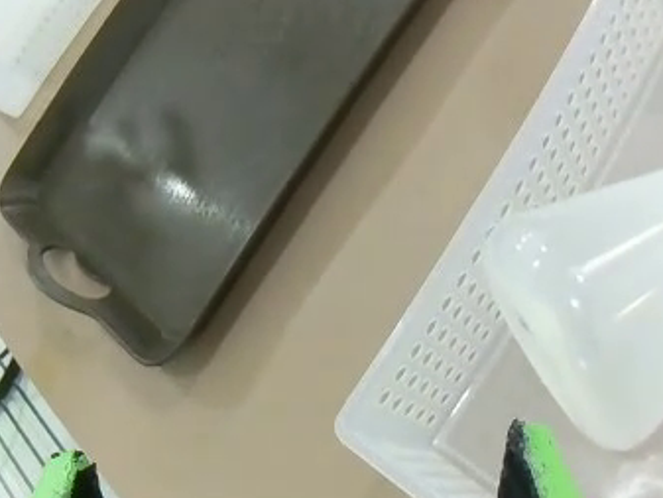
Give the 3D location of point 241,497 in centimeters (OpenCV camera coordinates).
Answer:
(-5.1, 14.1, 38.8)

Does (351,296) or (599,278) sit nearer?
(599,278)

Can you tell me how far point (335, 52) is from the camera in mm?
468

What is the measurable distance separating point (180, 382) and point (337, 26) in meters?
0.26

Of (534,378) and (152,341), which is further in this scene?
(152,341)

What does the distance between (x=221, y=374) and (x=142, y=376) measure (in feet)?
0.22

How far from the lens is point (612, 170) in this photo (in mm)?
348

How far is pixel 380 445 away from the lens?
29.1 centimetres

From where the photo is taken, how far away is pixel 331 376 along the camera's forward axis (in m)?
0.39

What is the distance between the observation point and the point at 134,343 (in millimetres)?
434

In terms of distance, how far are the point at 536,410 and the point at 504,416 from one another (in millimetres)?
16

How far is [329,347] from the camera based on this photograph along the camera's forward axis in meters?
0.40

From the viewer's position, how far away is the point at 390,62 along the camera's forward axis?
44.6 centimetres

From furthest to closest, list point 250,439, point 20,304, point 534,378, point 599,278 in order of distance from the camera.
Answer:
point 20,304, point 250,439, point 534,378, point 599,278

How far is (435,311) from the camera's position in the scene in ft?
0.99

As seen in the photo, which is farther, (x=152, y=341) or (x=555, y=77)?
(x=152, y=341)

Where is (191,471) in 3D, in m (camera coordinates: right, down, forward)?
(-0.084, 0.134, 0.410)

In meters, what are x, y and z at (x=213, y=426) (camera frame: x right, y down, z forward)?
(-0.070, 0.106, 0.414)

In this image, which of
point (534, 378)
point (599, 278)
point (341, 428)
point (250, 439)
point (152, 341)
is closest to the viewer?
point (599, 278)

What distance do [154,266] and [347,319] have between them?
15.7 centimetres

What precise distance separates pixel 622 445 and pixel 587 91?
0.532 feet

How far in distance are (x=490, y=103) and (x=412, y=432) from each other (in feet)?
0.64

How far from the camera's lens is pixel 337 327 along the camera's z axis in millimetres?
398
